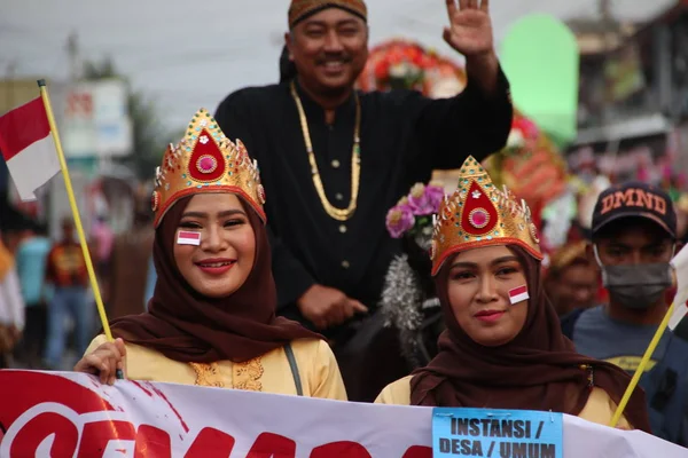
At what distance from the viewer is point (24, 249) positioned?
28123mm

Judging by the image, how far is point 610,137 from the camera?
68726 millimetres

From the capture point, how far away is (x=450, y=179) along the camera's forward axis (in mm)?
12281

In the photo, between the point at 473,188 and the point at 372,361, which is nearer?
the point at 473,188

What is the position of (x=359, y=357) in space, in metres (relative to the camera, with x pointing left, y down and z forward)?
(-0.07, 0.55, 9.00)

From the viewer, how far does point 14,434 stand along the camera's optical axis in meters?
6.55

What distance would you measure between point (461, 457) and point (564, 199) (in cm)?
1608

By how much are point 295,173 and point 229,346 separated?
2.56m

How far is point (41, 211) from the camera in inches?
1969

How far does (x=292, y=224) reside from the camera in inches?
365

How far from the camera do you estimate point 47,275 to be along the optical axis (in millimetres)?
27099

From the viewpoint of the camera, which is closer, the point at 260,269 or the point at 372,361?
the point at 260,269

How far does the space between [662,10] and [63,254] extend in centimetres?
4754

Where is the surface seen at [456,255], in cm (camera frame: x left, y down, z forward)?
(-37, 9, 693)

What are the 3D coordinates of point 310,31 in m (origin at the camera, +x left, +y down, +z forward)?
(0.15, -0.88, 9.35)

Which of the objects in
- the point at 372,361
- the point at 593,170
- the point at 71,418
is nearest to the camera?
the point at 71,418

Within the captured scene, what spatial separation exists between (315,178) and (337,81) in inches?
17.4

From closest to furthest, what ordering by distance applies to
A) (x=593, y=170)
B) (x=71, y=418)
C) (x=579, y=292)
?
(x=71, y=418), (x=579, y=292), (x=593, y=170)

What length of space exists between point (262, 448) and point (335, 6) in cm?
321

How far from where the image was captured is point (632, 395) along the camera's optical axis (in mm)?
6658

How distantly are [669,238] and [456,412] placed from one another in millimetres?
2966

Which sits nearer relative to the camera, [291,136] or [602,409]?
[602,409]

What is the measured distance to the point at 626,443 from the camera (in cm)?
611
